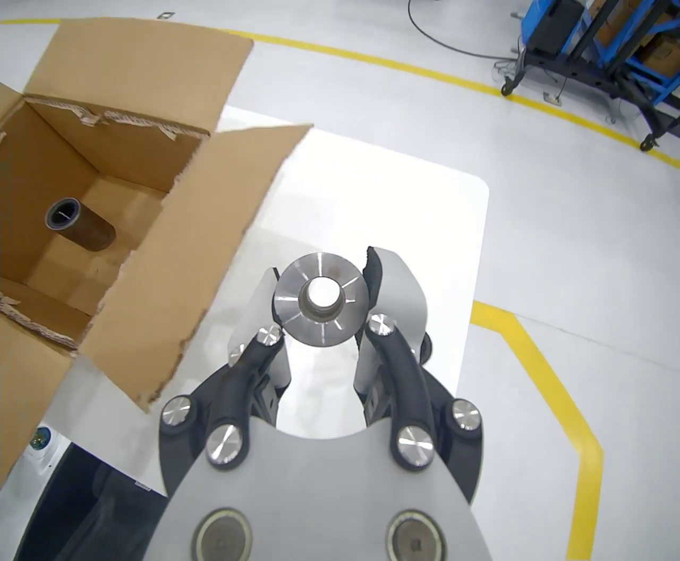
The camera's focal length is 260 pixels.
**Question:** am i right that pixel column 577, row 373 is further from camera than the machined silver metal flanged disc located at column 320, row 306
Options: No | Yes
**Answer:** Yes

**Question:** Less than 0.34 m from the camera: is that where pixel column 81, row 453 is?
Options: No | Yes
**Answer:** No

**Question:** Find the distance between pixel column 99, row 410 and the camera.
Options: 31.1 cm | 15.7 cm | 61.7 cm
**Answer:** 31.1 cm

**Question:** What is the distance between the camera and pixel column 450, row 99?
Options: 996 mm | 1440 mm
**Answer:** 1440 mm

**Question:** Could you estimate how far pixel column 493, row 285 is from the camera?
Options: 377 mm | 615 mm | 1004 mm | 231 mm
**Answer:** 1004 mm

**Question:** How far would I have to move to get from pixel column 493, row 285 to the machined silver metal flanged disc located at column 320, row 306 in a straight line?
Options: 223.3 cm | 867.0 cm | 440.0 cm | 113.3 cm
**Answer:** 113.3 cm

